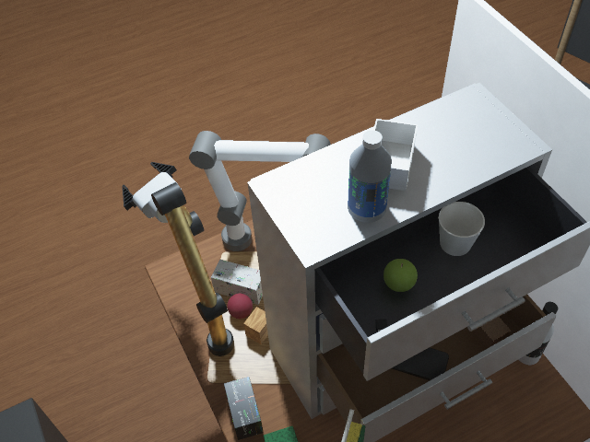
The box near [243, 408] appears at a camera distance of 162 cm.
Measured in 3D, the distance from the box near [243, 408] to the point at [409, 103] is 213 cm.
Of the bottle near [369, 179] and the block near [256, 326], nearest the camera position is the bottle.
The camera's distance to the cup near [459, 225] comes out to 136 cm.
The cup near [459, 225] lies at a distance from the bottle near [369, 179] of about 33 cm.
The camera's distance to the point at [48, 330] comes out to 268 cm.
